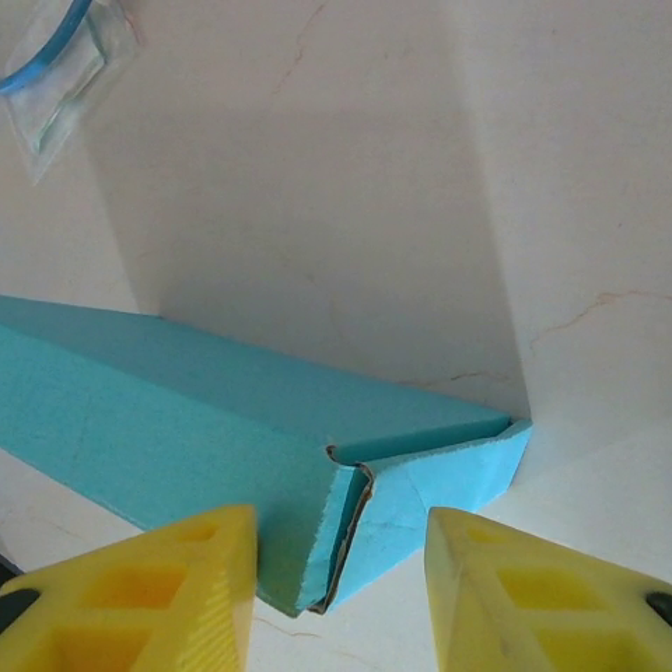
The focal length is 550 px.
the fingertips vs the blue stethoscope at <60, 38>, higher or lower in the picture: lower
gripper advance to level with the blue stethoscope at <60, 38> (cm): 28
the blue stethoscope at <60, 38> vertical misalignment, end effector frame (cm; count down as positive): -8
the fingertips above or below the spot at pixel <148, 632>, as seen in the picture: above
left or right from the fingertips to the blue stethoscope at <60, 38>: left
